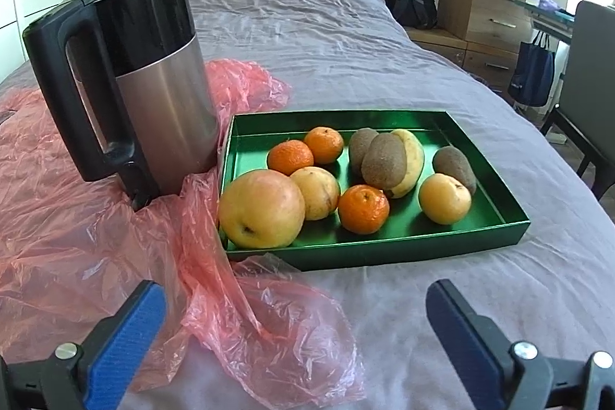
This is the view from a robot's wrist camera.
To bring the green tray seen at (488, 234) to the large yellow apple, is the motion to the right or to the left in the image? Left.
From what you can see, is the large yellow apple too wide to fit between fingers opened to 5 in? No.
